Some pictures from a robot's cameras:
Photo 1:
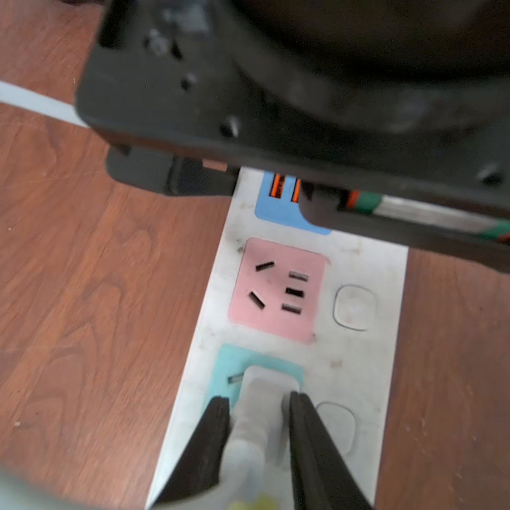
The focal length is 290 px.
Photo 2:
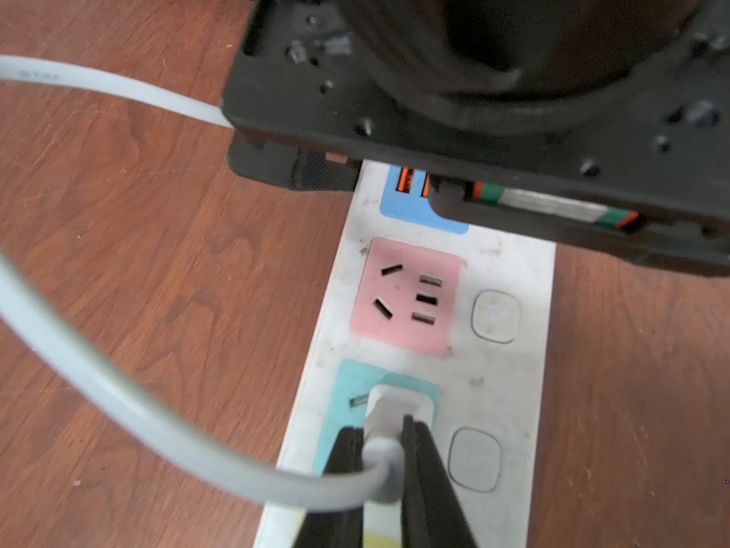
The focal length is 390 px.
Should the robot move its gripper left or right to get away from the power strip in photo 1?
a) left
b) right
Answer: a) left
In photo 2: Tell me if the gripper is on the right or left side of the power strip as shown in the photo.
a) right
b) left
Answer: b) left
